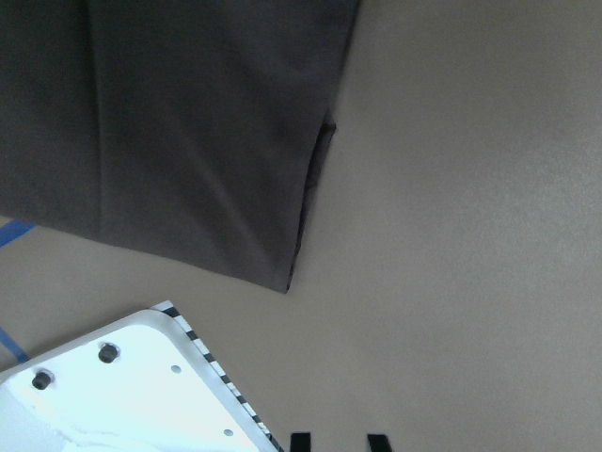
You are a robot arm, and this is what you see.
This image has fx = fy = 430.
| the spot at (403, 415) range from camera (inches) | 12 |
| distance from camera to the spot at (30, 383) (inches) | 14 |
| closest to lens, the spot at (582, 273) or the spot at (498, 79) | spot at (498, 79) |
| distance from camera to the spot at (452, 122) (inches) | 8 |
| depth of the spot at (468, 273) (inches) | 10 |
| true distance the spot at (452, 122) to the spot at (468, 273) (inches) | 3 |
